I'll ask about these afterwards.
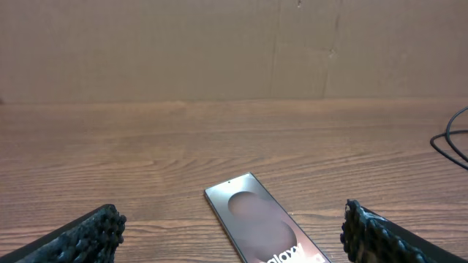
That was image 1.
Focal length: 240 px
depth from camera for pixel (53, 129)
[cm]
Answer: 48.4 centimeters
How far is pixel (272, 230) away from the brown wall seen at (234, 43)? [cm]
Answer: 43.5 centimeters
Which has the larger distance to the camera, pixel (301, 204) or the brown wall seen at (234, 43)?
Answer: the brown wall seen at (234, 43)
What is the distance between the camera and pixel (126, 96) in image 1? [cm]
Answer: 59.8 centimeters
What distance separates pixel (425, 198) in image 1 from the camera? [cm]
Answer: 33.0 centimeters
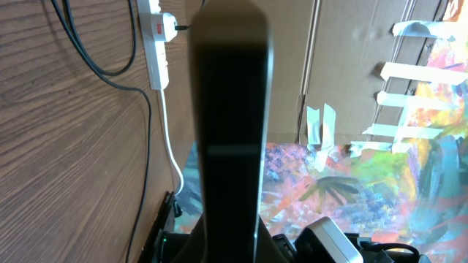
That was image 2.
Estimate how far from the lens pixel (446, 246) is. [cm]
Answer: 130.8 centimeters
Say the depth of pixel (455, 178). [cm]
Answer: 111.8 centimeters
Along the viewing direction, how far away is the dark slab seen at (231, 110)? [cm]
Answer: 4.5 centimeters
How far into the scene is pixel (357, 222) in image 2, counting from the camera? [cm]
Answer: 128.1 centimeters
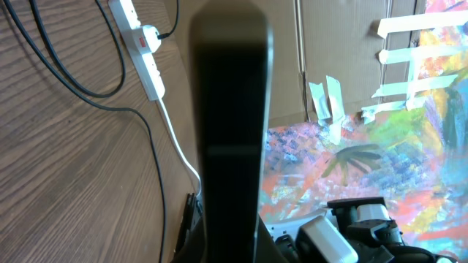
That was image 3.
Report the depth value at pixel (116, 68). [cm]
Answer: 41.6 centimeters
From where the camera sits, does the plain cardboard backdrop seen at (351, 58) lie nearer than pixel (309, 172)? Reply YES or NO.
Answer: YES
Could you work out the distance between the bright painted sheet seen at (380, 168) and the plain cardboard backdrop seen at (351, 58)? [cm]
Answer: 61.9 centimeters
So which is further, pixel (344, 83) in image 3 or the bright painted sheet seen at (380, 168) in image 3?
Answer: the bright painted sheet seen at (380, 168) in image 3
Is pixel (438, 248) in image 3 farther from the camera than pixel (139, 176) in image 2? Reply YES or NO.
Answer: YES
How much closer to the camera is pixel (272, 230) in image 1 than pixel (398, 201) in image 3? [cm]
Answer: 103.3 centimeters
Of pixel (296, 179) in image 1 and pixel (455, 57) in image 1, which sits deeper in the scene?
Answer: pixel (455, 57) in image 1
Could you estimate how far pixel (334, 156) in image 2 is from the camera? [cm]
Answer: 108.1 centimeters
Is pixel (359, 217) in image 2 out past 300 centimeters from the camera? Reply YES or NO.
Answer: NO
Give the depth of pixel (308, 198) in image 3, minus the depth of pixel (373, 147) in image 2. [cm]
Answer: 23.1 centimeters
